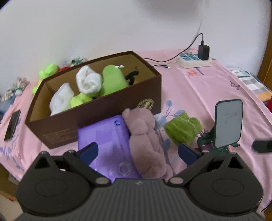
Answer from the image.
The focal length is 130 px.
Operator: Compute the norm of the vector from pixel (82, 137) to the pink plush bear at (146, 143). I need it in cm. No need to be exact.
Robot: They're about 12 cm apart.
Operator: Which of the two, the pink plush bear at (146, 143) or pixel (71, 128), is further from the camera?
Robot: The more distant is pixel (71, 128).
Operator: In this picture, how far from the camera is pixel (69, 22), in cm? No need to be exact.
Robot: 41 cm from the camera.
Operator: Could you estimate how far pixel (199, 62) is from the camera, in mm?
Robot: Looks like 476 mm.
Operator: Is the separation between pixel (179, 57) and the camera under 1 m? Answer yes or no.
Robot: yes
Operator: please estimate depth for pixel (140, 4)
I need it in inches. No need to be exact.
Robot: It's about 17 in away.
